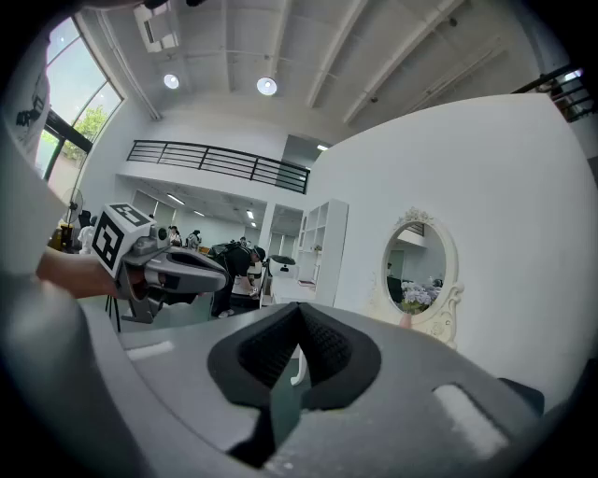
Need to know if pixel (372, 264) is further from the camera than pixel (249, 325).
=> yes
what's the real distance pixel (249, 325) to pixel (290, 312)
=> I get 3.1 cm.
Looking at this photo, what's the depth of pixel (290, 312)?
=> 9.2 cm, roughly.
